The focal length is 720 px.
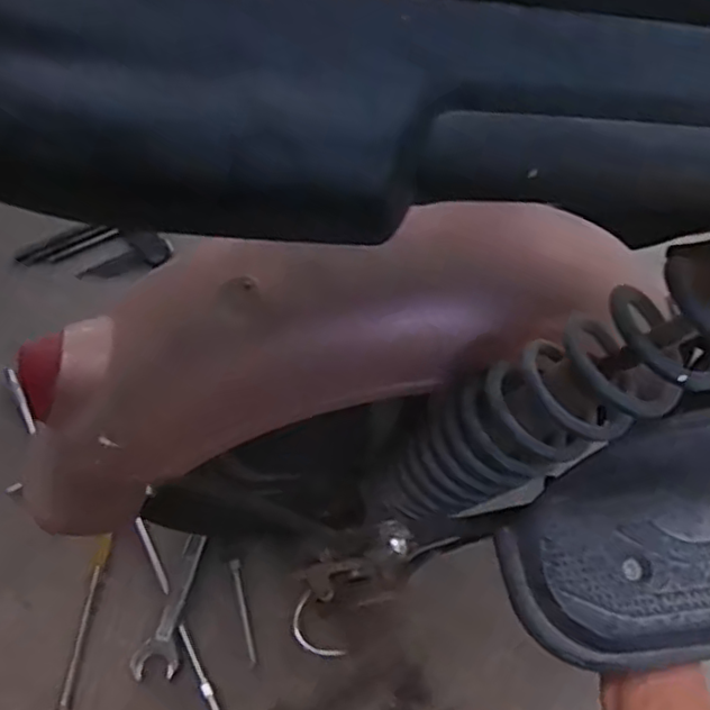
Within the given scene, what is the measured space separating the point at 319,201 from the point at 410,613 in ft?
1.905

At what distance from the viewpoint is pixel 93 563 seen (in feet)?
2.079

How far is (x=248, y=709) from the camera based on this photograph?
61.7 cm

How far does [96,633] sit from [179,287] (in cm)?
40.2

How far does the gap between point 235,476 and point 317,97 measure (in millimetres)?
345

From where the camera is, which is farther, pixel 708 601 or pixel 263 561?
pixel 263 561

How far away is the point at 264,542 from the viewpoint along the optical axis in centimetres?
67.1

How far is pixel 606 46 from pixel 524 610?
33.4cm

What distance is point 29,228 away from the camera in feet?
2.232

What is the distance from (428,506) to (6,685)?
462 mm

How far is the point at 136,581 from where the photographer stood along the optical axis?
2.093 feet

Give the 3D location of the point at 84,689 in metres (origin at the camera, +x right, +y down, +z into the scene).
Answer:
(-0.227, 0.281, 0.601)

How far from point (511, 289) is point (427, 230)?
0.176ft

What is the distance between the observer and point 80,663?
608 millimetres

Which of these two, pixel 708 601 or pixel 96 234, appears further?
pixel 96 234

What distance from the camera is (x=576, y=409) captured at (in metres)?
0.316

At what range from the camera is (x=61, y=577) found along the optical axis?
0.630m

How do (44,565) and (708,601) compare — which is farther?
(44,565)

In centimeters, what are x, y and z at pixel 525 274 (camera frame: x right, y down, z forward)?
(8.3, -3.9, 34.9)

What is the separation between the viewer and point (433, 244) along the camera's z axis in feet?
1.072

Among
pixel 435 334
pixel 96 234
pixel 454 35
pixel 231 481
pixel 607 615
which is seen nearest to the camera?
pixel 454 35

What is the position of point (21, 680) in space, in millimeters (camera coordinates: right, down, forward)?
(-282, 276, 606)

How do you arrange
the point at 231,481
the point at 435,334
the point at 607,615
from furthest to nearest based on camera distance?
the point at 231,481
the point at 607,615
the point at 435,334
